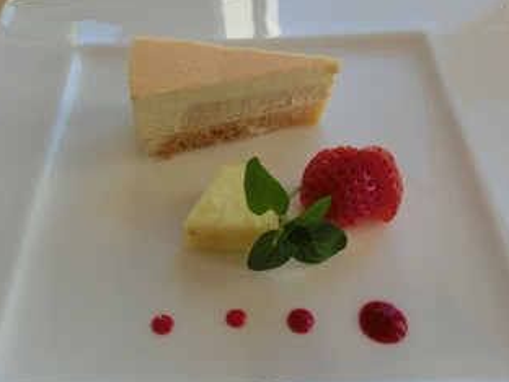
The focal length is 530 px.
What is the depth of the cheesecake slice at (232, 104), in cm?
23.2
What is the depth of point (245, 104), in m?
0.214
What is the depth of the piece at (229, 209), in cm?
20.9
